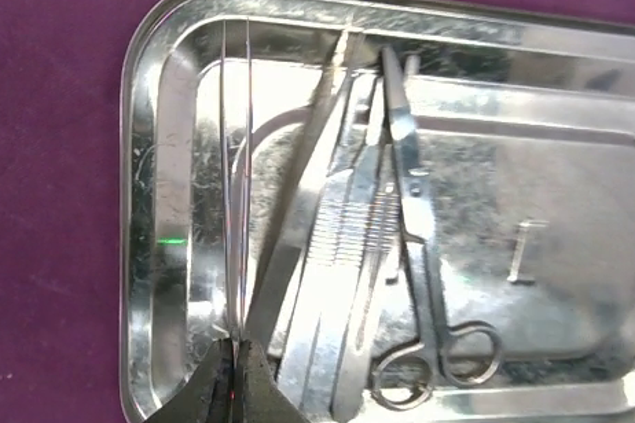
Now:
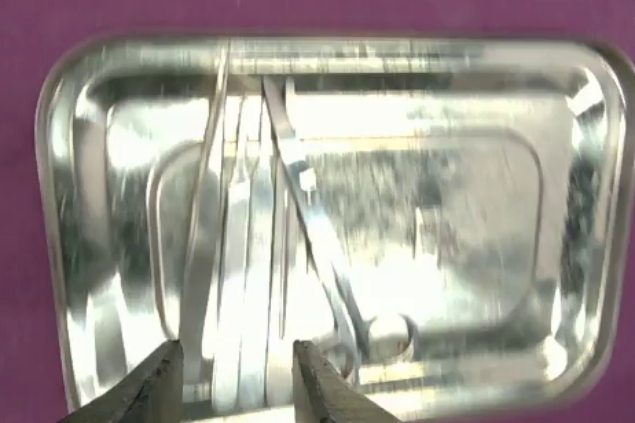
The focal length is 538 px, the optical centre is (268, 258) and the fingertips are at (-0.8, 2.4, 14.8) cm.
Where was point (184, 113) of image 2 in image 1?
[289, 79]
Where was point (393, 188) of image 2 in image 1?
[502, 190]
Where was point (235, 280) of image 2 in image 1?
[319, 274]
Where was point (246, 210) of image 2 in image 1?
[343, 198]
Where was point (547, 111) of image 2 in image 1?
out of view
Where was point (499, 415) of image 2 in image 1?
out of view
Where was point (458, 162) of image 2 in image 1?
[575, 168]
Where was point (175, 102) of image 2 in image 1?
[280, 65]
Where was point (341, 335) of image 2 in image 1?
[422, 346]
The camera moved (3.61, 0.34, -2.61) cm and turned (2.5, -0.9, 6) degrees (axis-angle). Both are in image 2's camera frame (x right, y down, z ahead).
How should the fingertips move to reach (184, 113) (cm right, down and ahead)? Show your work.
In image 1: (289, 79)
Lens distortion: small
With the camera's turn undone = (289, 79) rotated by (-2.5, 0.9, -6) degrees = (280, 103)
Disparity in x = 280 − 184 = 96 px
Pixels from centre = 280 − 268 = 12 px
Depth = (focal length × move right − pixels from centre × move ahead) / disparity = (538 × 3.61 − 12 × (-2.61)) / 96 = (1942.18 − (-31.32)) / 96 = 1973.5 / 96 = 20.6 cm
Right of the camera = (x − centre x) × depth / focal length = (184 − 268) × 20.6 / 538 = -3.2 cm
Down from the camera = (y − centre y) × depth / focal length = (113 − 258) × 20.6 / 538 = -5.6 cm
Offset = (right, down, depth) − fingertips = (-3.2, -5.6, 20.6) − (-0.8, 2.4, 14.8) = (-2.4, -8.0, 5.8) cm
Would the fingertips close on that exact spot? no
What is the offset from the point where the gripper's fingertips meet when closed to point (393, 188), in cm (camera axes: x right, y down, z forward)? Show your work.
In image 1: (502, 190)
Lens distortion: small
With the camera's turn undone = (502, 190) rotated by (-2.5, 0.9, -6) degrees = (504, 189)
Disparity in x = 504 − 393 = 111 px
Pixels from centre = 504 − 268 = 236 px
Depth = (focal length × move right − pixels from centre × move ahead) / disparity = (538 × 3.61 − 236 × (-2.61)) / 111 = (1942.18 − (-615.96)) / 111 = 2558.14 / 111 = 23.0 cm
Right of the camera = (x − centre x) × depth / focal length = (393 − 268) × 23.0 / 538 = 5.3 cm
Down from the camera = (y − centre y) × depth / focal length = (188 − 258) × 23.0 / 538 = -3.0 cm
Offset = (right, down, depth) − fingertips = (5.3, -3.0, 23.0) − (-0.8, 2.4, 14.8) = (6.1, -5.4, 8.2) cm
Would the fingertips close on that exact spot? no
